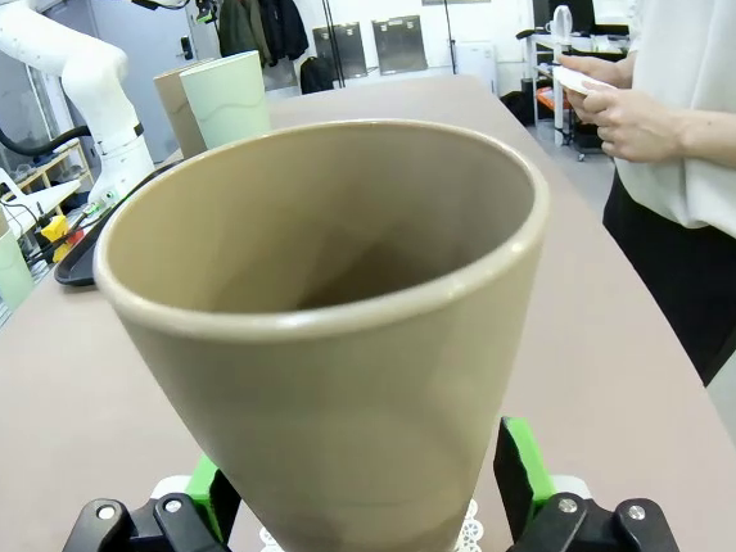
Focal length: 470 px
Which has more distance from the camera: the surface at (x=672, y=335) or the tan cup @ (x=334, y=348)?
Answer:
the surface at (x=672, y=335)
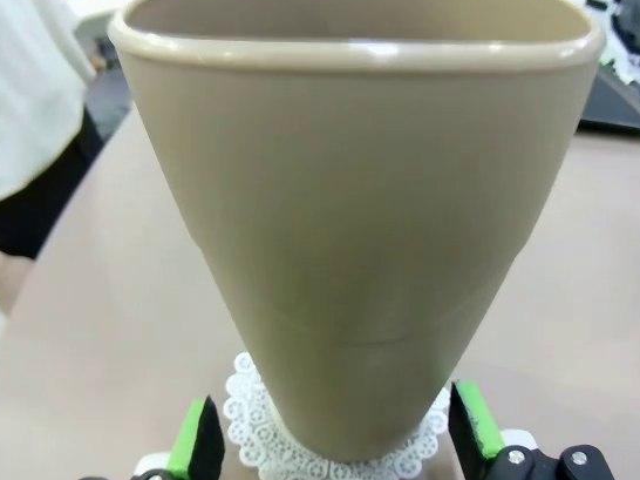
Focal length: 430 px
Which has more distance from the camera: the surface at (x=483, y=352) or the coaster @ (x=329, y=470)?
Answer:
the surface at (x=483, y=352)
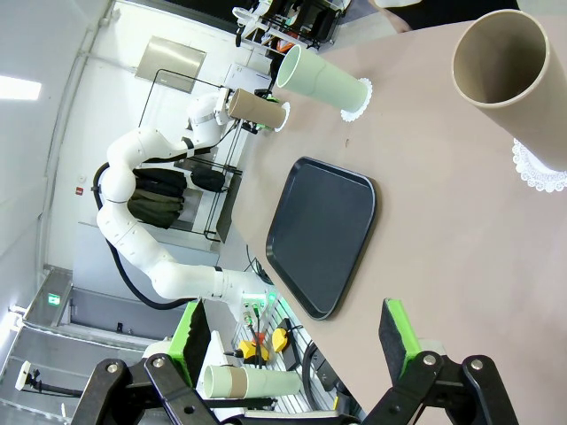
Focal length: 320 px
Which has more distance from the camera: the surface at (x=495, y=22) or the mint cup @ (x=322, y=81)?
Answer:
the mint cup @ (x=322, y=81)
